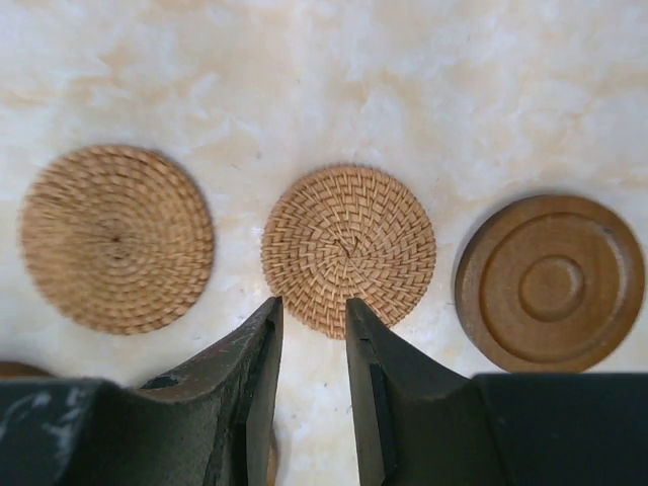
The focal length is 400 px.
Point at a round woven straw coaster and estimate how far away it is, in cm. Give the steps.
Pixel: (117, 233)
Endpoints: (21, 239), (213, 239)
Size in pixels = 213 − 21 = 192 px
True size ≈ 10.6 cm
Distance from the camera = focal length × true size / size in pixels = 400 × 10.6 / 192 = 22.1 cm
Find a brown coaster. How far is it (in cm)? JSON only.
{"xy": [550, 282], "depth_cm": 23.1}
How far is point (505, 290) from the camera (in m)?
0.228
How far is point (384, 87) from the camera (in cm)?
21.5
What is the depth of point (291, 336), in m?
0.236
